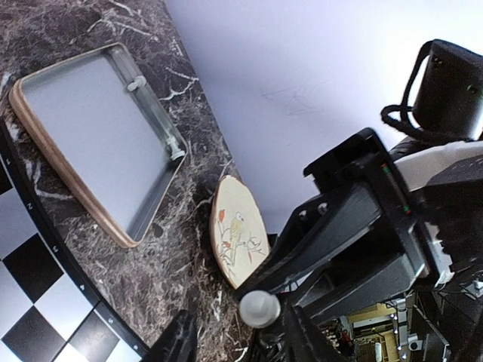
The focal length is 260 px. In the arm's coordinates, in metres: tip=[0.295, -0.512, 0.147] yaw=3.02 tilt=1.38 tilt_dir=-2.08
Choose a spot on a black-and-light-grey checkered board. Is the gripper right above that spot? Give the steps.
Black-and-light-grey checkered board: pixel (56, 320)
Where the gripper would land: (81, 319)
Gap right in the picture: about -0.018 m
Gap up in the picture: about -0.006 m
Picture right, in the arm's axes = (cos(yaw), sin(yaw)) = (cos(3.02), sin(3.02)) = (-0.993, 0.121)
Picture up, in the arm's axes = (-sin(yaw), cos(yaw)) = (-0.121, -0.993)
Move = gap right * picture right + gap up * picture up = -0.018 * (-0.993, 0.121) + (-0.006) * (-0.121, -0.993) = (0.019, 0.004) m
New position = tip + move = (0.295, -0.512) + (0.019, 0.004) = (0.314, -0.508) m
Length of the move = sqrt(0.019^2 + 0.004^2) = 0.019 m
Lined up (within 0.02 m)? 0.019 < 0.02, so yes
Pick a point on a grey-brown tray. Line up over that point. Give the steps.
Grey-brown tray: pixel (98, 122)
Where the gripper would land: (81, 319)
Gap right in the picture: about -0.043 m (as if seen from straight overhead; perspective puts the point's pixel right of the landing spot)
Gap up in the picture: about 0.167 m
Picture right, in the arm's axes = (cos(yaw), sin(yaw)) = (cos(3.02), sin(3.02)) = (-0.993, 0.121)
Picture up, in the arm's axes = (-sin(yaw), cos(yaw)) = (-0.121, -0.993)
Move = gap right * picture right + gap up * picture up = -0.043 * (-0.993, 0.121) + 0.167 * (-0.121, -0.993) = (0.022, -0.171) m
New position = tip + move = (0.295, -0.512) + (0.022, -0.171) = (0.317, -0.683) m
Length of the move = sqrt(0.022^2 + (-0.171)^2) = 0.172 m
Lined up to begin with (within 0.02 m)? 0.172 >= 0.02, so no
